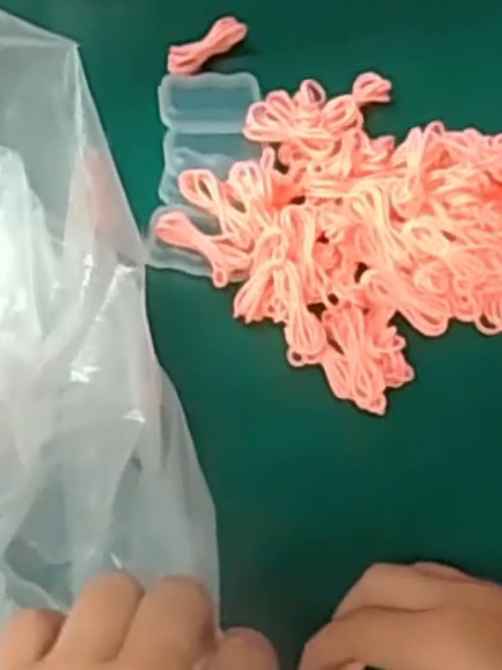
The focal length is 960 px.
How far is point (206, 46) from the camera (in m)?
0.543
